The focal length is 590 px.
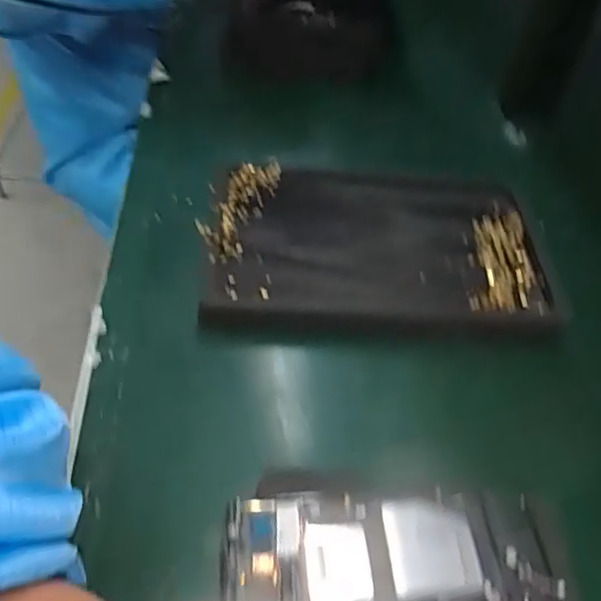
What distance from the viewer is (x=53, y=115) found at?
80.3 centimetres

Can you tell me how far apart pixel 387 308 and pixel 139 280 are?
0.564ft

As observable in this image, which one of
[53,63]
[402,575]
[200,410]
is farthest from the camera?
[53,63]

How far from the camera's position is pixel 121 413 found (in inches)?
13.38

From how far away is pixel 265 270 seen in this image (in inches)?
15.89

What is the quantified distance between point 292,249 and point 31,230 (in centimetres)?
155.9

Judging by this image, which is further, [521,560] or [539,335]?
[539,335]

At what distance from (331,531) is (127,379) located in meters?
0.151

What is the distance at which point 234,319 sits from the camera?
1.219 feet

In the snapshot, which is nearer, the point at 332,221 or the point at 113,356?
the point at 113,356

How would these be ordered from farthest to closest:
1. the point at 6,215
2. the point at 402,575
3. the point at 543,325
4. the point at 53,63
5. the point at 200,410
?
the point at 6,215
the point at 53,63
the point at 543,325
the point at 200,410
the point at 402,575

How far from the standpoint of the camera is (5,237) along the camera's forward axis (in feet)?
5.809

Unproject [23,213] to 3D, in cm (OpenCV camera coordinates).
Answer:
(-80.3, -25.1, 169.5)

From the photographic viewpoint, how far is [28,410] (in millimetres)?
232

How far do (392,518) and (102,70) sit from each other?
2.313 ft

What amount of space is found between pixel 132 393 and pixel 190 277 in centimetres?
9.1

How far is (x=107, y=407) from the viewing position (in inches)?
13.55

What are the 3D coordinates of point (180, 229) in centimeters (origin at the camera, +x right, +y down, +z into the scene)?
(-8.8, -5.2, 42.9)

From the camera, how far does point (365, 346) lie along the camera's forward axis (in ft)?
1.244

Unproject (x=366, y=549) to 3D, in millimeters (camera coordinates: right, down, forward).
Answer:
(31, 118, 277)

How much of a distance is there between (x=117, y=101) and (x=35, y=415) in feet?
2.151

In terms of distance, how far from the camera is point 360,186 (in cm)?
47.8

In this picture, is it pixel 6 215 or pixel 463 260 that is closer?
pixel 463 260
